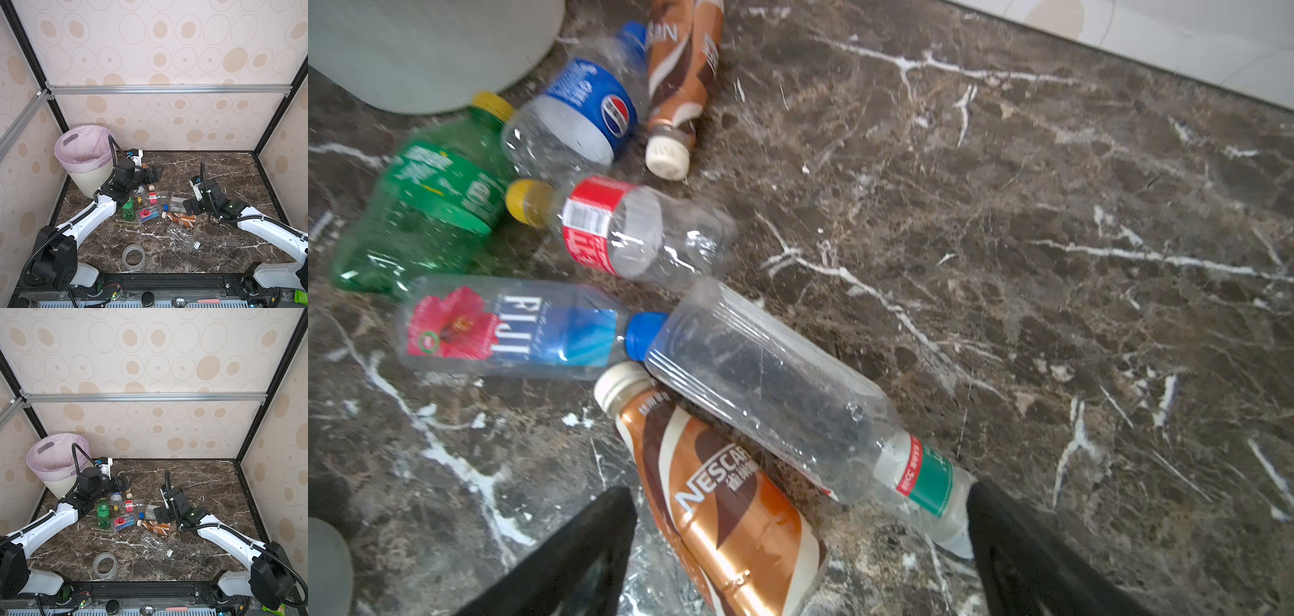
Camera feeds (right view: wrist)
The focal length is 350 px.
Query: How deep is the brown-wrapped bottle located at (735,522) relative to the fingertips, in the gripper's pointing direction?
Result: About 43 millimeters, forward only.
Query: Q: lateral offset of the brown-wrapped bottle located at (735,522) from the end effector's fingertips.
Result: Roughly 30 millimeters left for the brown-wrapped bottle located at (735,522).
